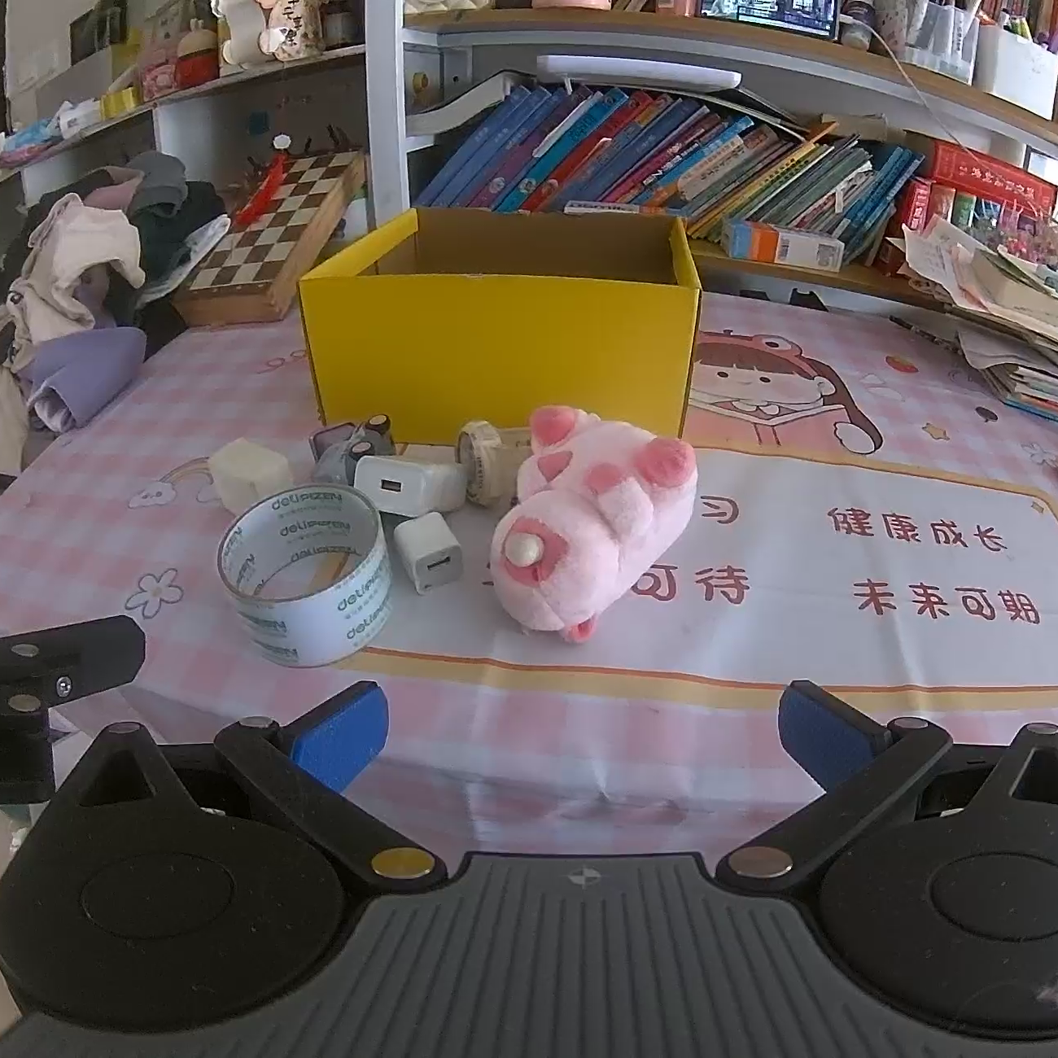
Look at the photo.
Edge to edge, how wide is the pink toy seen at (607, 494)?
6.9 cm

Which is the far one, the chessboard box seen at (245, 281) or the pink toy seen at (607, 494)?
The chessboard box

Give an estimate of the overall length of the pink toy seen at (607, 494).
9.8 cm

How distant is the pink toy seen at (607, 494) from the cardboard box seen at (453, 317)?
15.6 cm

